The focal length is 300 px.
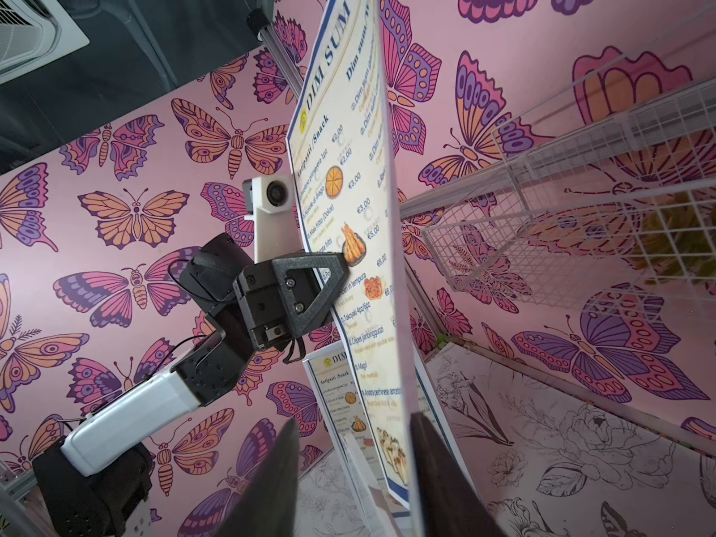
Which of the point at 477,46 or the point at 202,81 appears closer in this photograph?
the point at 477,46

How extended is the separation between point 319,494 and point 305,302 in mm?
628

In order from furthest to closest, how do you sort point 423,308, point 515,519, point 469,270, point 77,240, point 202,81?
point 423,308
point 202,81
point 77,240
point 469,270
point 515,519

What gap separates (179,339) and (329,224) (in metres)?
0.711

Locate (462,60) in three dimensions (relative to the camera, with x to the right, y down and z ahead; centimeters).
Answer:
(13.8, -25.8, 39.8)

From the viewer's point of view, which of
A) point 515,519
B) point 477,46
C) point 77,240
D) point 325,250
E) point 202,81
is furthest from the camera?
point 202,81

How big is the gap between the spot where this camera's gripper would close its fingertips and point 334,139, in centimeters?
15.9

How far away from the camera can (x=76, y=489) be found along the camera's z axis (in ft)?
1.119

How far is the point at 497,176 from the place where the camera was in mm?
400

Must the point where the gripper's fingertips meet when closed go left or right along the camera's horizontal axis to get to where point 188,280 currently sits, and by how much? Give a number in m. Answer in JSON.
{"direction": "left", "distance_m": 0.185}

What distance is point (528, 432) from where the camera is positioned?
0.530 meters

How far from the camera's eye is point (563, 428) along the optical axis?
1.649 feet

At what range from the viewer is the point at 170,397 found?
332 mm

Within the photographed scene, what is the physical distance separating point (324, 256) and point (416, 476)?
0.163 meters

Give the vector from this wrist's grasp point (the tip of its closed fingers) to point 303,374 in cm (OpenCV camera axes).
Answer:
(-15.4, 22.6, 75.1)

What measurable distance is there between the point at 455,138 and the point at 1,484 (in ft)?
3.672

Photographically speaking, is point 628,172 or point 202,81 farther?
point 202,81

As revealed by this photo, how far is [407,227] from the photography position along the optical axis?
30.81 inches

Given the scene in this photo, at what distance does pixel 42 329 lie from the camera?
2.207ft

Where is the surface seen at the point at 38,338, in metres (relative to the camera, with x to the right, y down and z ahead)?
(-0.717, 0.148, 0.671)

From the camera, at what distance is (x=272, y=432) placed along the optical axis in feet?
2.712

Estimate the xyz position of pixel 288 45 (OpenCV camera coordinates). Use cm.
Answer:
(-17.7, -53.0, 76.1)

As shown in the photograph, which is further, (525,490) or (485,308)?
(485,308)

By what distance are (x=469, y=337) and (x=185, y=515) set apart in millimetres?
851

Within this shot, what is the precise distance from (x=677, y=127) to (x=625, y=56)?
3.22 inches

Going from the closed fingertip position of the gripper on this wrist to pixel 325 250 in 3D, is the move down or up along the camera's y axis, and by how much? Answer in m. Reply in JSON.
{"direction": "up", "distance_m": 0.062}

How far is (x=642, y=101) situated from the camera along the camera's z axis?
0.856 feet
